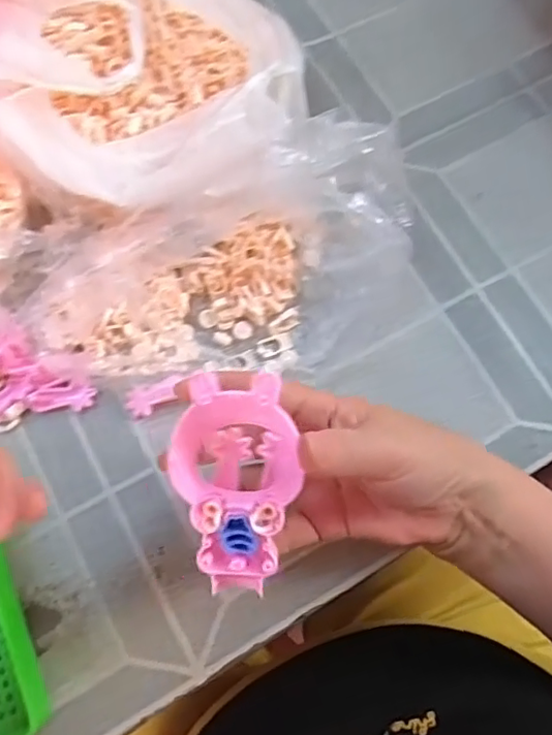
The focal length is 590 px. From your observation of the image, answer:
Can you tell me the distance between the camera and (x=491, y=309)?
1.316 ft

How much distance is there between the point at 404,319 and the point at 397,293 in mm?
18

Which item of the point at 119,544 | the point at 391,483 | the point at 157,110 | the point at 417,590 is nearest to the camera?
the point at 391,483

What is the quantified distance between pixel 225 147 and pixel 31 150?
0.117m

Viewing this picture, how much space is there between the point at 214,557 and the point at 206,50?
329 millimetres

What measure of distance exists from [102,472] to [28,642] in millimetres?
100

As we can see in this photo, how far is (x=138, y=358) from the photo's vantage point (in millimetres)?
370

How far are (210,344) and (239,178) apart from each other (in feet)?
0.346

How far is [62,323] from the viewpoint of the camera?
1.227 feet

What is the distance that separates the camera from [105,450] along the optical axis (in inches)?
14.56

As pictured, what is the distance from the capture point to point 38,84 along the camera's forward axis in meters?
0.347

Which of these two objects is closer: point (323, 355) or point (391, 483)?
point (391, 483)

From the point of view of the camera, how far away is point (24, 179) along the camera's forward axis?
361 millimetres

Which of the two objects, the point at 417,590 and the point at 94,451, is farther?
the point at 417,590

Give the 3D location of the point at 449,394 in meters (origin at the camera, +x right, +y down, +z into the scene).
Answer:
(0.116, 0.018, 0.393)

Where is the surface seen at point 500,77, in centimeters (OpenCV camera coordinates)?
(17.5, -22.6, 45.7)

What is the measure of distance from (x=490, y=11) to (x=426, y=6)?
0.173 ft

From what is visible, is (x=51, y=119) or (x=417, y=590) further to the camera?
(x=417, y=590)

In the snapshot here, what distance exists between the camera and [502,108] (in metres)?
0.446

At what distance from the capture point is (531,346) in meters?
0.399

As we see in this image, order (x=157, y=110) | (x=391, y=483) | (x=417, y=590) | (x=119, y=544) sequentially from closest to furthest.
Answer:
(x=391, y=483) → (x=119, y=544) → (x=157, y=110) → (x=417, y=590)

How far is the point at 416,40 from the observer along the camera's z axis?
0.473 metres

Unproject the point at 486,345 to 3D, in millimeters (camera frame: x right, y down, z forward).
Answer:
(141, -15, 393)
